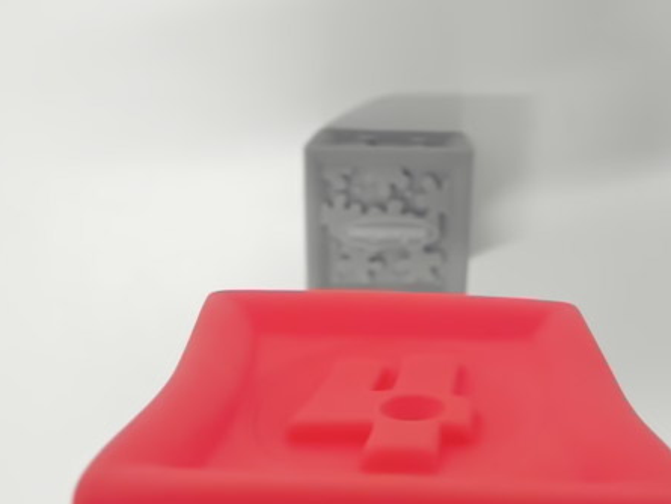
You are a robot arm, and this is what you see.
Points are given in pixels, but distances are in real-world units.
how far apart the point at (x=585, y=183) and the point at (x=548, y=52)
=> 5.2 centimetres
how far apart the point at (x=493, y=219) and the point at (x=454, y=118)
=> 4.2 centimetres
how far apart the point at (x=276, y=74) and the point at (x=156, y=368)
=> 13.2 centimetres
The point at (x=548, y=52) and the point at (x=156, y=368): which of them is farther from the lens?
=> the point at (x=156, y=368)
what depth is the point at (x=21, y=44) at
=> 30.2 centimetres
